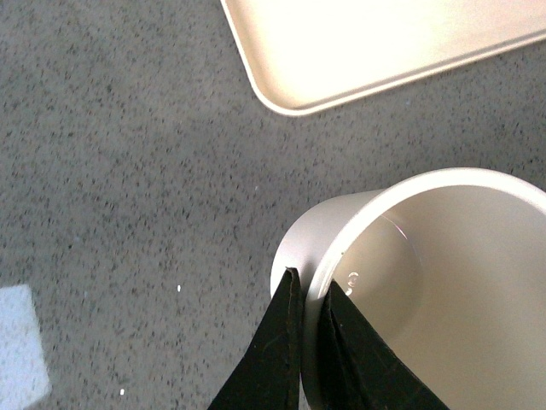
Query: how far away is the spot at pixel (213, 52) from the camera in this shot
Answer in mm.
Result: Around 263 mm.
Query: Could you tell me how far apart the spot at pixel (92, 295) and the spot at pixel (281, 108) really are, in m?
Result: Approximately 0.185 m.
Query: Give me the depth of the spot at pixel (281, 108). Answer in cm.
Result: The depth is 24.9 cm.
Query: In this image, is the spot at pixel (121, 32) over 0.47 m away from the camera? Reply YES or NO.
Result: NO
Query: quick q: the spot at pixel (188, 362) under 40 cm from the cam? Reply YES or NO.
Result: YES
